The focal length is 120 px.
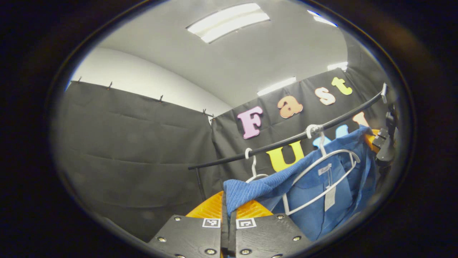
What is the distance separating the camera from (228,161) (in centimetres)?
36.6

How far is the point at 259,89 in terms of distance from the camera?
2.651m

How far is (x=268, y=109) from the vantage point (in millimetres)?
1144

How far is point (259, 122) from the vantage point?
114.7cm

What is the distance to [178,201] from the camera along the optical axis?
66.4 centimetres

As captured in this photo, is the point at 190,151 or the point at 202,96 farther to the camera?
the point at 202,96

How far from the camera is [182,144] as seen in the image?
3.328 feet

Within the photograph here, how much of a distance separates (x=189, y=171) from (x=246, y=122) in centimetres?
81.2

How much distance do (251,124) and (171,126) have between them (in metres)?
0.821

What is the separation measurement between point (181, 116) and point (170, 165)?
643 mm

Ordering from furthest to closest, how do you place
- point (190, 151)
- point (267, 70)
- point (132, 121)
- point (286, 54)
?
point (267, 70)
point (286, 54)
point (190, 151)
point (132, 121)

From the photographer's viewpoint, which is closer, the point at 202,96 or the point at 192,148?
the point at 192,148

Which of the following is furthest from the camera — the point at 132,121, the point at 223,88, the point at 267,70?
the point at 223,88

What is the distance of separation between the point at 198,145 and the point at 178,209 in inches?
29.02

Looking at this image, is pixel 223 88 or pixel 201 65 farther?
pixel 223 88

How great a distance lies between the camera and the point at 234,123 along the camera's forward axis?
130.7cm

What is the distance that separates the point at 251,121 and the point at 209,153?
0.592 meters

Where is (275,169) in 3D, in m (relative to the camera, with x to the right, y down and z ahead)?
(0.380, 0.361, 0.828)

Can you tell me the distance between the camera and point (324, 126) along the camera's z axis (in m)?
0.218

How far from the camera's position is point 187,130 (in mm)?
1156

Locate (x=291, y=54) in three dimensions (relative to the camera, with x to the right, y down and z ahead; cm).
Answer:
(121.4, -165.2, 148.7)

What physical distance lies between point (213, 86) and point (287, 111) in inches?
79.05

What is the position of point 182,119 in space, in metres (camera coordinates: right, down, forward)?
(-0.515, -0.135, 1.191)
